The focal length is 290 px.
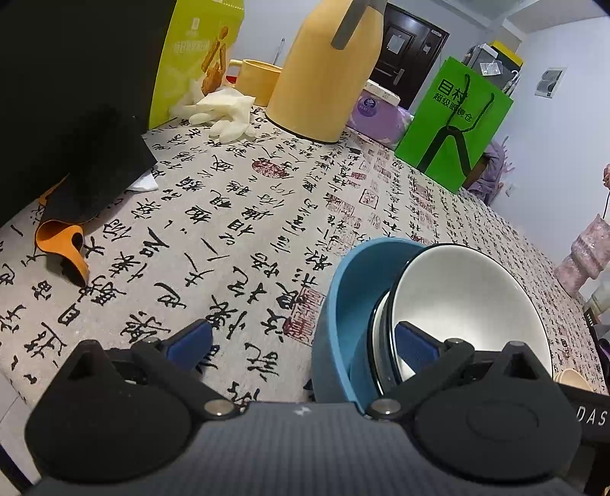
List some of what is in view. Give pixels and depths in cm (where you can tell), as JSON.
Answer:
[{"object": "steel-sided bowl", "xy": [381, 332]}, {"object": "pink vase", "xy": [587, 251]}, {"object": "green bag", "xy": [453, 122], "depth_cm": 51.6}, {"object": "blue bowl", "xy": [343, 305]}, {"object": "yellow thermos jug", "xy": [327, 76], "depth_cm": 37.6}, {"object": "white bowl", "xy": [469, 305], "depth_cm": 16.6}]

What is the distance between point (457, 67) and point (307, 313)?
1.971 ft

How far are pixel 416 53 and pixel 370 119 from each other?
4530 mm

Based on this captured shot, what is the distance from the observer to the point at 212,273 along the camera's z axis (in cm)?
19.1

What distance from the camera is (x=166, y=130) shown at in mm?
305

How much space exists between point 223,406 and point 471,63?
11.302ft

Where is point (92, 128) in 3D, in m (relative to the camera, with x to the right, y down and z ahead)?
(-0.196, -0.117, 0.192)

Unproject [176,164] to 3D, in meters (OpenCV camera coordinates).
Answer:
(-0.131, -0.092, 0.263)

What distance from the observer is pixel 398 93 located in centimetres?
406.4

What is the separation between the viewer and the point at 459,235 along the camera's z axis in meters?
0.423

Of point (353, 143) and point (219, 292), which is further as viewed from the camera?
point (353, 143)

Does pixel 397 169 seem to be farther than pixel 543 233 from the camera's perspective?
No

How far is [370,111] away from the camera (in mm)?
584

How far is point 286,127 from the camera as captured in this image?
1.440ft

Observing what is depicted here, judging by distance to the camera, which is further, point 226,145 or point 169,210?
point 226,145

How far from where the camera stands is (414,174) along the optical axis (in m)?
0.539

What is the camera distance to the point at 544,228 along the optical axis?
3.921ft
